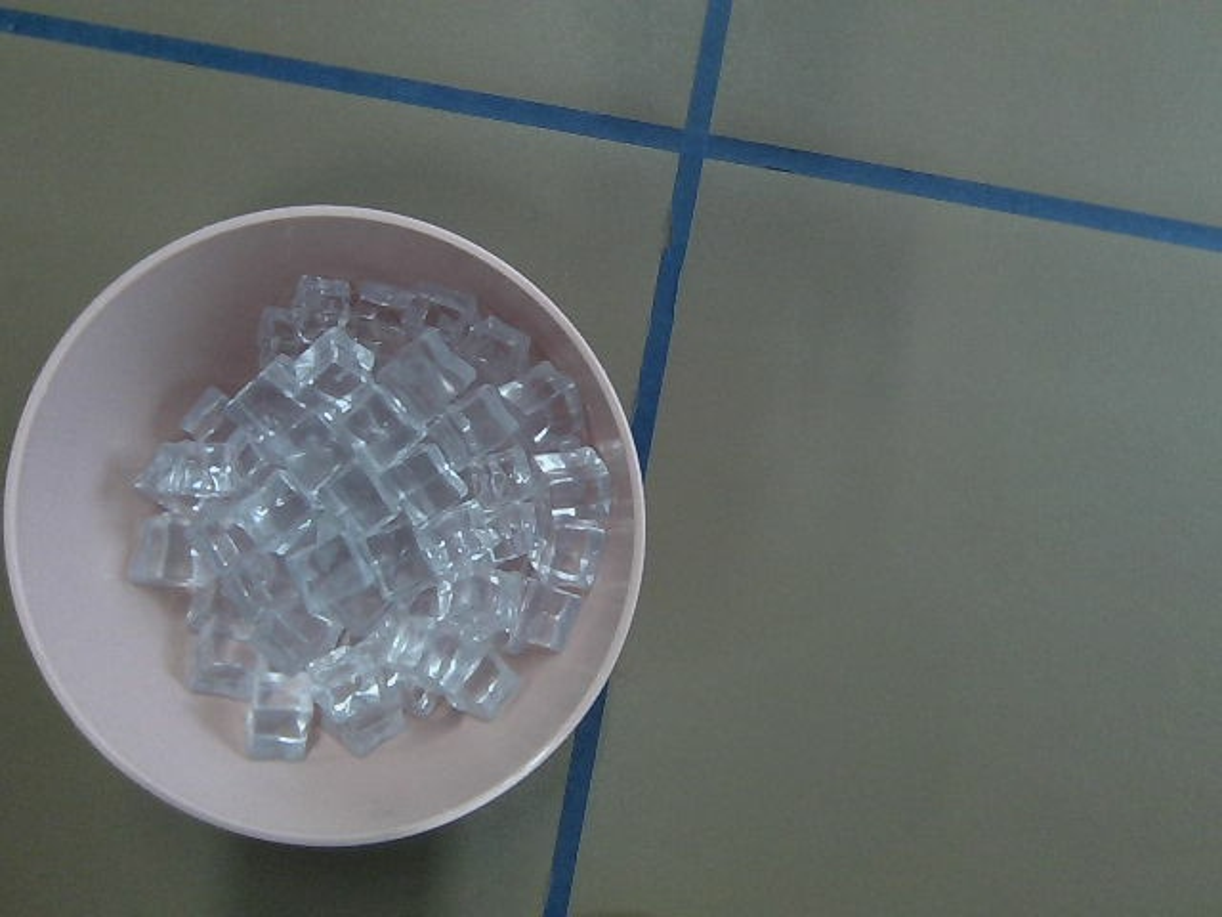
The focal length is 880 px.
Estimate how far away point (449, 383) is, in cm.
31.4
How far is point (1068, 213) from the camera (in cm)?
37.2
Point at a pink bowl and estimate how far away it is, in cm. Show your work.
Position in the image: (167, 333)
Endpoints: (324, 207), (324, 843)
Size in the image = 843 - 207 = 636 px
Actual size ≈ 19.9 cm
Distance = focal length × actual size / size in the image = 880 × 19.9 / 636 = 27.5 cm
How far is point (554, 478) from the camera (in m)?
0.320
